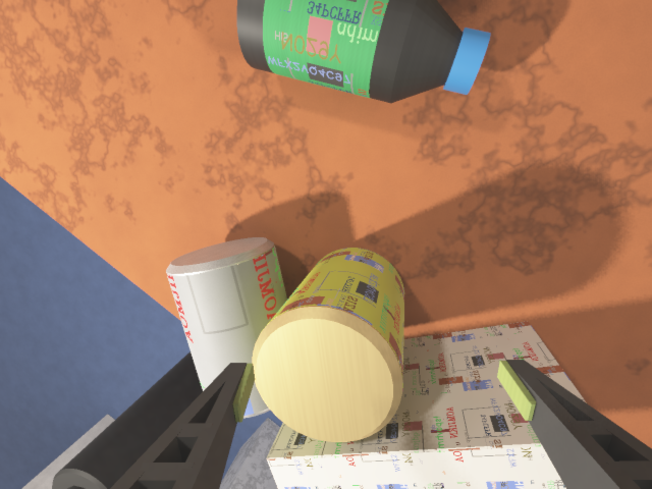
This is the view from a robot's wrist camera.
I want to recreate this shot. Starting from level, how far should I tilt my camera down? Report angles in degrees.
70°
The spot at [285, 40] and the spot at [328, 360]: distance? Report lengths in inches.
6 inches
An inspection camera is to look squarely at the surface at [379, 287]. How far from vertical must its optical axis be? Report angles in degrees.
90°
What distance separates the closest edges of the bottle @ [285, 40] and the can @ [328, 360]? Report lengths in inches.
4 inches
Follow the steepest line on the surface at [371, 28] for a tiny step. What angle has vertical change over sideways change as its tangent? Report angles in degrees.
3°
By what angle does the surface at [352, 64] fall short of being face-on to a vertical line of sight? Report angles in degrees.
39°
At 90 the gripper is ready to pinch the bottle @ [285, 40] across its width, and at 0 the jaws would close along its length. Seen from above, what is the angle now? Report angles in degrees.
17°
